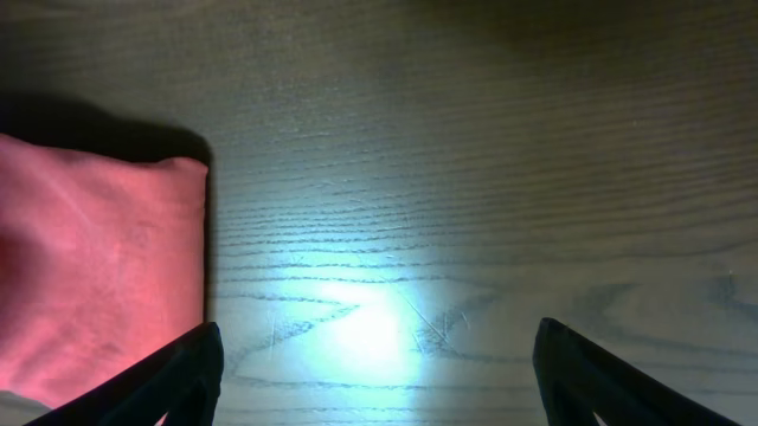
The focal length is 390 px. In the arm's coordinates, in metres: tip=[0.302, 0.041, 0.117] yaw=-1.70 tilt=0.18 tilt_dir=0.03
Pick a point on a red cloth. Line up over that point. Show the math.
Red cloth: pixel (101, 214)
Spot straight below the gripper: (383, 216)
Offset right in the image ≈ -0.158 m
Offset up in the image ≈ 0.002 m
Image right, in the arm's axes = (cos(yaw), sin(yaw)) = (cos(-1.70), sin(-1.70)) = (-0.129, -0.992)
Image up, in the arm's axes = (-sin(yaw), cos(yaw)) = (0.992, -0.129)
Move = offset right * image right + offset up * image up = -0.158 * (-0.129, -0.992) + 0.002 * (0.992, -0.129) = (0.022, 0.156) m
Target = tip + move = (0.302, 0.041) + (0.022, 0.156) = (0.324, 0.197) m
Length of the move = sqrt(0.022^2 + 0.156^2) = 0.158 m
Lined up before the move (within 0.02 m)? 0.158 >= 0.02, so no
